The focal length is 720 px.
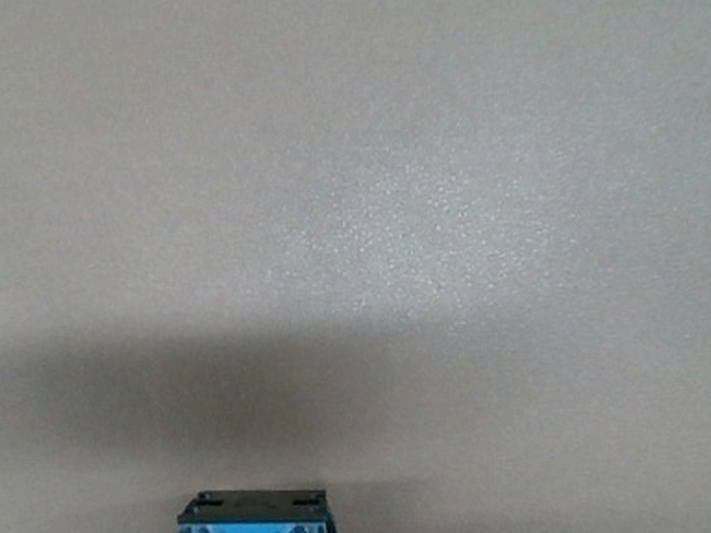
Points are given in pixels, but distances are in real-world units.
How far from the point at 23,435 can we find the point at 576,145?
0.486 ft

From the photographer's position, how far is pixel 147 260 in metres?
0.167

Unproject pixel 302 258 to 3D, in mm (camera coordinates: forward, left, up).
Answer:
(169, 13, 2)

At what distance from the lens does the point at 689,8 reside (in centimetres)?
17.8

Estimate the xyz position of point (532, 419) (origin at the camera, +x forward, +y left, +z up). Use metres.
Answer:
(0.170, -0.042, -0.036)

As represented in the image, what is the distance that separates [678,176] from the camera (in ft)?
0.575

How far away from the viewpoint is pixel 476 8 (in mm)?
175

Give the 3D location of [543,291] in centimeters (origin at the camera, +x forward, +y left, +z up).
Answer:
(17.2, -4.4, -0.6)

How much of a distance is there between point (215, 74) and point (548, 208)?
0.084 metres

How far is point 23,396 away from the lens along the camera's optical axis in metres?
0.164

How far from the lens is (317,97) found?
0.172 meters

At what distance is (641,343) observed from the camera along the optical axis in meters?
0.172

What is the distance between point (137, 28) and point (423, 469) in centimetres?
12.4

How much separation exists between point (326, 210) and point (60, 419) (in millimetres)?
81

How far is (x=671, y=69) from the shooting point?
17.7 centimetres

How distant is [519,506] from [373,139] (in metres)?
0.093

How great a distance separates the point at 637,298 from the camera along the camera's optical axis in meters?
0.173

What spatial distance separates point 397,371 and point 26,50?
11.5 cm
